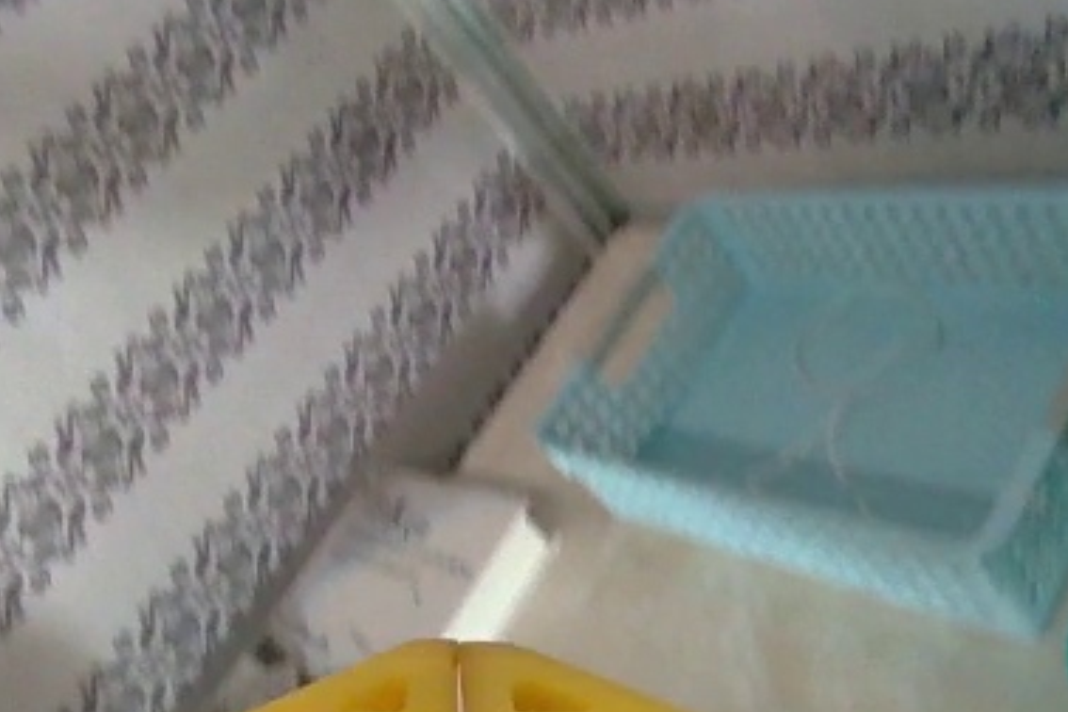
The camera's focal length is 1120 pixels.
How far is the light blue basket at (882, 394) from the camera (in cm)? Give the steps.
Physical size ≈ 21.5 cm
Opposite edges: (801, 569), (916, 190)
Apparent size = √((916 - 801)² + (569 - 190)²) = 396 px
Distance from the camera = focal length · physical size / apparent size = 1120 · 21.5 / 396 = 60.8 cm
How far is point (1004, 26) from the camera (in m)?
0.62
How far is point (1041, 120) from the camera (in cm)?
65.1
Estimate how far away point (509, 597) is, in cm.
68.2
